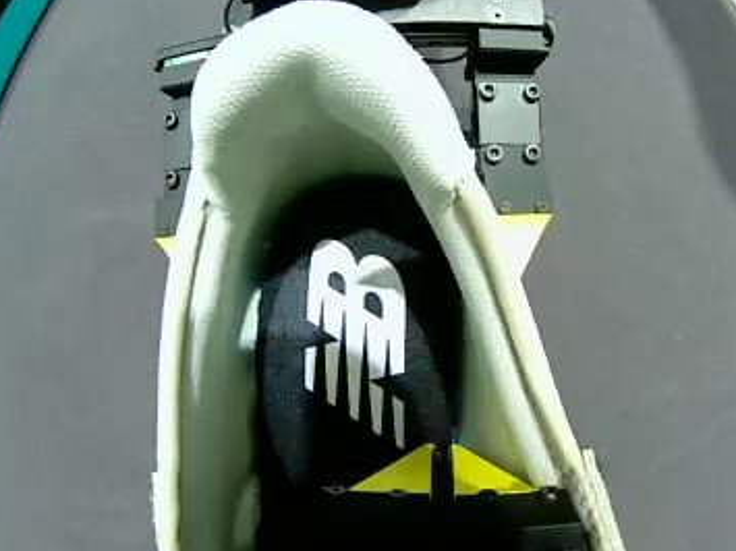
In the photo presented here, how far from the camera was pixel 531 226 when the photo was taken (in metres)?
0.122

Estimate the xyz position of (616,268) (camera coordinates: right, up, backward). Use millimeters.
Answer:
(109, 4, -173)

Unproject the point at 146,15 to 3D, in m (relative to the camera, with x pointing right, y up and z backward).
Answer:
(-0.158, 0.169, -0.229)

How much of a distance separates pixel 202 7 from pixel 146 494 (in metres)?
0.266

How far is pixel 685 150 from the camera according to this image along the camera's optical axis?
0.622ft

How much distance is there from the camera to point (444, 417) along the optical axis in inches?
4.81

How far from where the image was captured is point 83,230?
18.9 centimetres

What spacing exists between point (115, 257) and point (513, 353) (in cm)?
18.2

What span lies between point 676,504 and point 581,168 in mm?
168

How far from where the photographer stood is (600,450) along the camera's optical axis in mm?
153

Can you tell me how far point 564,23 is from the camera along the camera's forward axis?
0.214 meters

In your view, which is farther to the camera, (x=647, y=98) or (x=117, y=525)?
(x=647, y=98)

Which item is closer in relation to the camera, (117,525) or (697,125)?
(117,525)

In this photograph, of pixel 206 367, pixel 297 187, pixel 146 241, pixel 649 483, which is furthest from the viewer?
pixel 146 241

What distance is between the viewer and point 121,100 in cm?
20.9

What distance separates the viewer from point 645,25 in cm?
21.7

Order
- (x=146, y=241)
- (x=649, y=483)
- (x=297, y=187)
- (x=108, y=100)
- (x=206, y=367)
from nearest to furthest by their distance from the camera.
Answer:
(x=206, y=367)
(x=297, y=187)
(x=649, y=483)
(x=146, y=241)
(x=108, y=100)

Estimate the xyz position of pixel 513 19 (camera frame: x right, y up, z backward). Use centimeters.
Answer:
(4.0, 7.8, -11.1)

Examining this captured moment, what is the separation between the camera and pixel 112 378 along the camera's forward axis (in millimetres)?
170

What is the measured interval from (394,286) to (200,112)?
8.0 centimetres

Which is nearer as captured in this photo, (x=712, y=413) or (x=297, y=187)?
(x=297, y=187)

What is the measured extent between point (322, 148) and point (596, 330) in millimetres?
135

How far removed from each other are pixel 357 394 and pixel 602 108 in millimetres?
189
